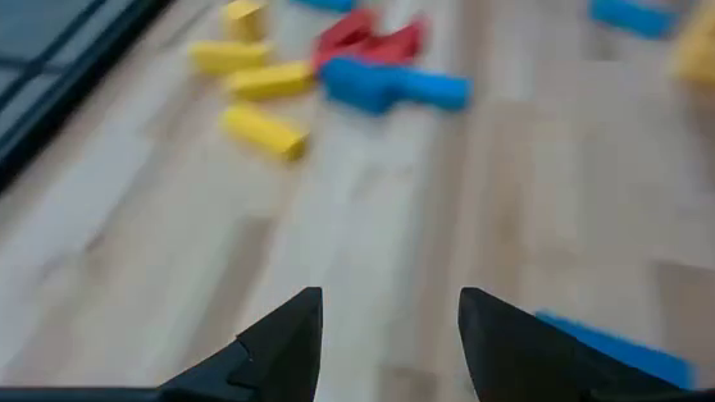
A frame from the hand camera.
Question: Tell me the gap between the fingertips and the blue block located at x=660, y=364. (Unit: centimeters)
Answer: 21.8 cm.

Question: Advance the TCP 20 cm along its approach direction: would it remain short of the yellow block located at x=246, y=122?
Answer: Yes.

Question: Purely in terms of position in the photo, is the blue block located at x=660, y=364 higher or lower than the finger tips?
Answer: Lower.

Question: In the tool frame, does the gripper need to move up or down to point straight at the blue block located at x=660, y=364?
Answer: Down.

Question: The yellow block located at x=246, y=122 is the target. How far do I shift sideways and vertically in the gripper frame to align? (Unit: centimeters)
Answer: 10.2 cm to the left and 2.4 cm up.

